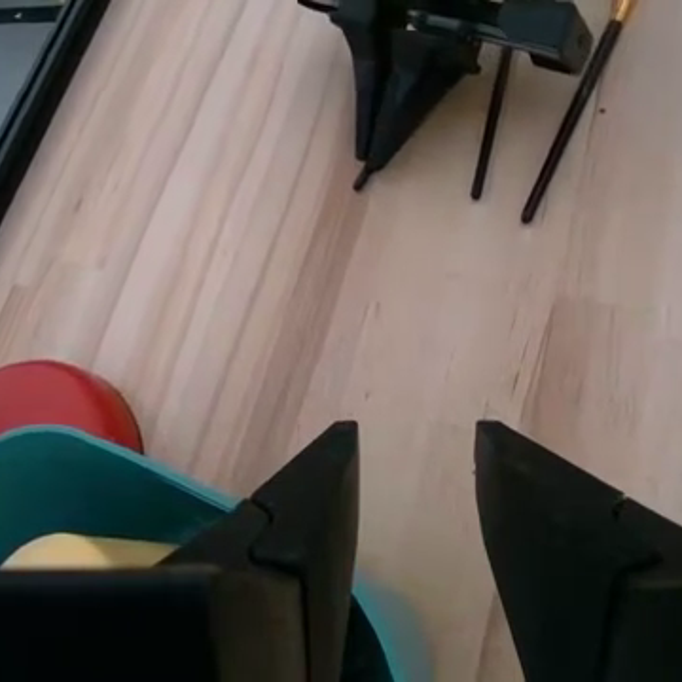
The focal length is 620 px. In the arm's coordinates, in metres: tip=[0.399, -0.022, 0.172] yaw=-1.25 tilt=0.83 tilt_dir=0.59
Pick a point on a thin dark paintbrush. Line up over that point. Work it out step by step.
Thin dark paintbrush: pixel (609, 40)
Going straight down, the gripper lands at: (503, 560)
Offset right in the picture ≈ 0.084 m
Offset up in the picture ≈ 0.266 m
Picture right, in the arm's axes = (cos(yaw), sin(yaw)) = (cos(-1.25), sin(-1.25)) = (0.315, -0.949)
Picture up, in the arm's axes = (-sin(yaw), cos(yaw)) = (0.949, 0.315)
Move = offset right * picture right + offset up * picture up = 0.084 * (0.315, -0.949) + 0.266 * (0.949, 0.315) = (0.279, 0.004) m
Goal = tip + move = (0.399, -0.022) + (0.279, 0.004) = (0.678, -0.018) m
Distance to move = sqrt(0.279^2 + 0.004^2) = 0.279 m
Lined up already (within 0.02 m)? 0.279 >= 0.02, so no
